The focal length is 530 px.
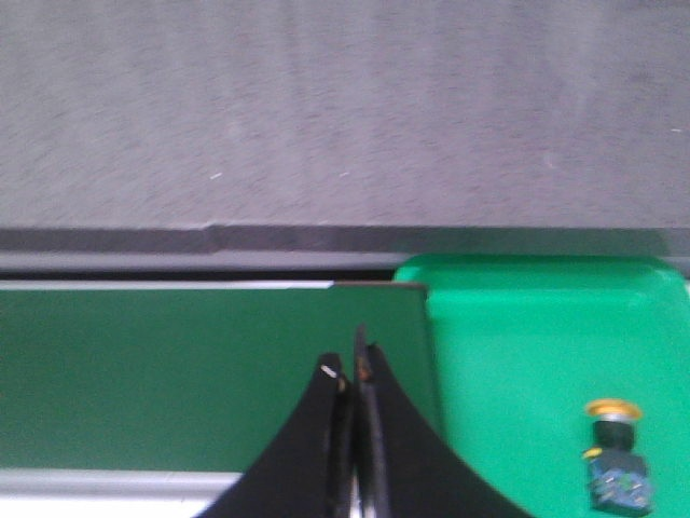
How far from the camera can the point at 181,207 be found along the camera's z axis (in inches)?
17.82

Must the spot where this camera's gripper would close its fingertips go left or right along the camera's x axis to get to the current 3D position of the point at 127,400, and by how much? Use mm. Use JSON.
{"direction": "left", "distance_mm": 150}

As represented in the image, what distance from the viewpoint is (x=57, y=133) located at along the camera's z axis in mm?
515

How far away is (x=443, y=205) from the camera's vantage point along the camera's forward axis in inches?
17.90

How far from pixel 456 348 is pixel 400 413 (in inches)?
15.92

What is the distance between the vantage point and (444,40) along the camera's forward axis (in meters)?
0.626

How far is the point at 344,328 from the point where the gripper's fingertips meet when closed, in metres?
0.290

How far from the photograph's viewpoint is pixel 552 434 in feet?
1.392

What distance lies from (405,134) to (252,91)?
6.72 inches

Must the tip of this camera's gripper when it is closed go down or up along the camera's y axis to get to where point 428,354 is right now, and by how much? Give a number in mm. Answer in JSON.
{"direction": "down", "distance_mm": 48}

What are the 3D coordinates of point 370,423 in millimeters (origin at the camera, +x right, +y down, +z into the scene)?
(5, 28, 84)

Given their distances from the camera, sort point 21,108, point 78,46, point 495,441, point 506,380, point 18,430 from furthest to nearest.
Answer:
point 78,46 → point 21,108 → point 506,380 → point 495,441 → point 18,430

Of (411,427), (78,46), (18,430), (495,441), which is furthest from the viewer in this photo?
(78,46)

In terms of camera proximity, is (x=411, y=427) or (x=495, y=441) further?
(x=495, y=441)

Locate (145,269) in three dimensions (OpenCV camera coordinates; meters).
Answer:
(-0.177, 0.020, 0.480)

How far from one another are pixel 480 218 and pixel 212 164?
243mm

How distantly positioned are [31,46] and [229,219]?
373mm

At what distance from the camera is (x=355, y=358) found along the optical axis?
0.106m

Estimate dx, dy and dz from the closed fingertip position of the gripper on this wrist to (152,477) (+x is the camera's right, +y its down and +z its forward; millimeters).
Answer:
(-123, 114, 223)

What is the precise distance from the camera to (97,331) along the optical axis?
1.318 feet

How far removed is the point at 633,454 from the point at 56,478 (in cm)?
39.0

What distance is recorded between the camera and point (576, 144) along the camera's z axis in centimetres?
50.6

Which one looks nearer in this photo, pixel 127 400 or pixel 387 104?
pixel 127 400

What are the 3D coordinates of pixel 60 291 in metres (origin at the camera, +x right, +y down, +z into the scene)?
(-0.221, 0.036, 0.422)

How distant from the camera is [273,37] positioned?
0.628m

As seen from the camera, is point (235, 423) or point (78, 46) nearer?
point (235, 423)

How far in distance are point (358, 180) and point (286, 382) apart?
0.191m
